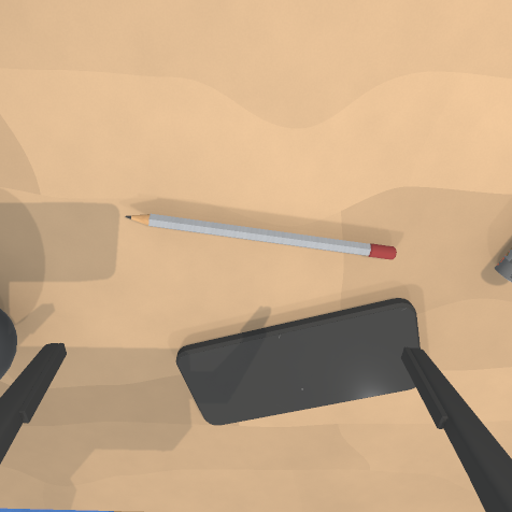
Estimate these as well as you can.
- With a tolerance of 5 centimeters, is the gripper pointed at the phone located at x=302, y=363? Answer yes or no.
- no
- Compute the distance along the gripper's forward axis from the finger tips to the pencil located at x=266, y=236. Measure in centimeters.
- about 8.8 centimeters
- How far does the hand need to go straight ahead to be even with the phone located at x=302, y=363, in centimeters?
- about 8.3 centimeters
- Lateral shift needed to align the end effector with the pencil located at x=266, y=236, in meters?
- right 0.017 meters
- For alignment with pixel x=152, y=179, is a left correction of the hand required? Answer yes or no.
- yes
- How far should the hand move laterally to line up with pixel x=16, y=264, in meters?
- left 0.129 meters
